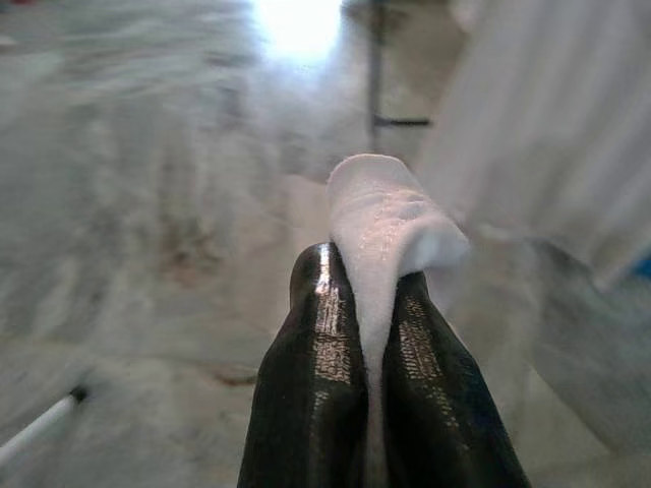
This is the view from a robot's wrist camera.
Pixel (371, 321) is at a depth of 6 centimetres.
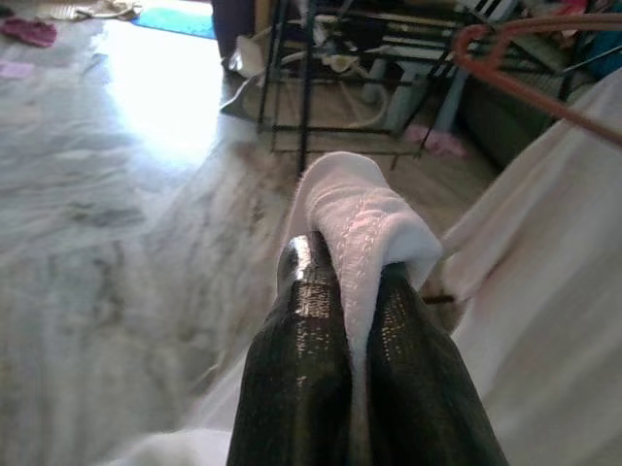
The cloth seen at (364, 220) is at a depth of 7 centimetres.
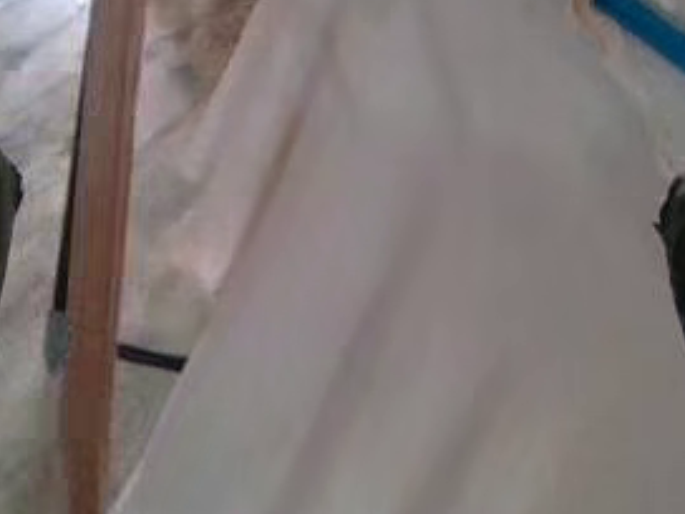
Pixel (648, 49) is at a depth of 31 centimetres.
